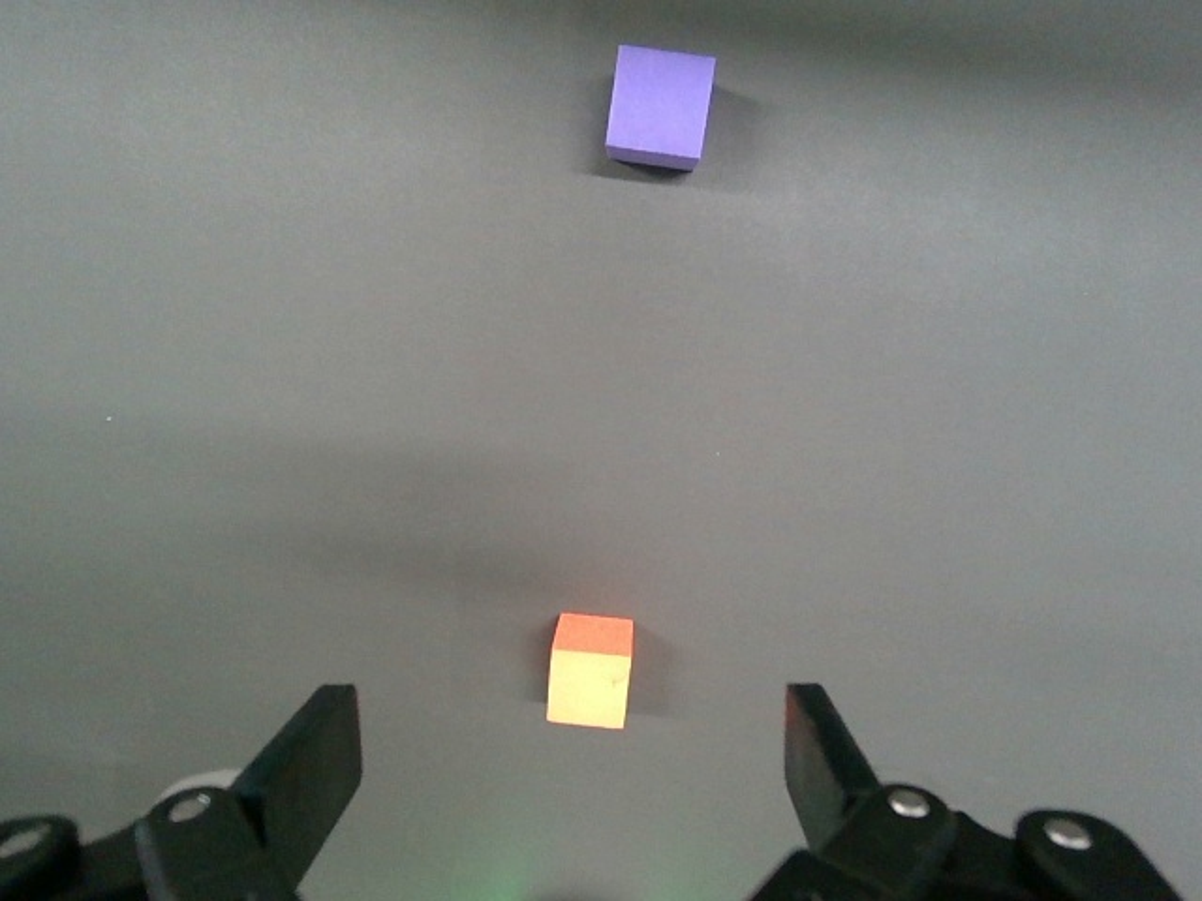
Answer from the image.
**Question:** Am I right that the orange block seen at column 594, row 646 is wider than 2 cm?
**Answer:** yes

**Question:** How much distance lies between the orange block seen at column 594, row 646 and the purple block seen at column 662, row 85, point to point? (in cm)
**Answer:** 39.6 cm

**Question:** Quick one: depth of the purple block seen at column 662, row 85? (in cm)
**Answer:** 45.2 cm

